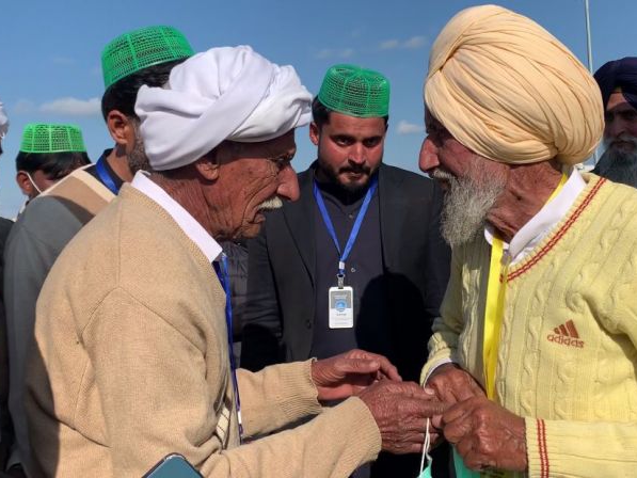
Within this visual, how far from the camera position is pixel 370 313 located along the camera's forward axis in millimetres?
4269

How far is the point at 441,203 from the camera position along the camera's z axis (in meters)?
4.45

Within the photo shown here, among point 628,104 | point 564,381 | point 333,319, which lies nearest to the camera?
point 564,381

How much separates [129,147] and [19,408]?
112 cm

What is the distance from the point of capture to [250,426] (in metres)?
2.73

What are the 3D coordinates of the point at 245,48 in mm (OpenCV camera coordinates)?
(-243, -640, 2353)

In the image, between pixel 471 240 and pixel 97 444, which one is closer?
pixel 97 444

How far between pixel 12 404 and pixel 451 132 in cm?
171

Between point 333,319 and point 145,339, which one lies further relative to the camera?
point 333,319

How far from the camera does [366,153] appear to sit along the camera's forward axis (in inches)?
179

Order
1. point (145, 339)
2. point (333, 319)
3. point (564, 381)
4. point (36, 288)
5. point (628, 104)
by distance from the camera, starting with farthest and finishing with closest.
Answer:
1. point (628, 104)
2. point (333, 319)
3. point (36, 288)
4. point (564, 381)
5. point (145, 339)

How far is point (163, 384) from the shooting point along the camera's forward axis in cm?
175

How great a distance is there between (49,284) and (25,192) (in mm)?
6128

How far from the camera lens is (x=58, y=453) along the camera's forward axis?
1.95m

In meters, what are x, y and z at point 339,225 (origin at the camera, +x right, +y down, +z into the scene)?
(0.14, -0.09, 4.50)

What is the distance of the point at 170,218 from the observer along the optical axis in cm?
210

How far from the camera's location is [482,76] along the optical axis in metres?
2.35

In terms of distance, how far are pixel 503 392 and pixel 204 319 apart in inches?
41.3

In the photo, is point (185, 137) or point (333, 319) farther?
point (333, 319)

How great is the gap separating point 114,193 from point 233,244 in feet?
8.88

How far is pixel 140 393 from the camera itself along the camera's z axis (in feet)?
5.67

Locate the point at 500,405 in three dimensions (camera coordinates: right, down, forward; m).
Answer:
(0.61, 0.56, 2.28)

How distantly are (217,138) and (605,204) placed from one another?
4.14 feet
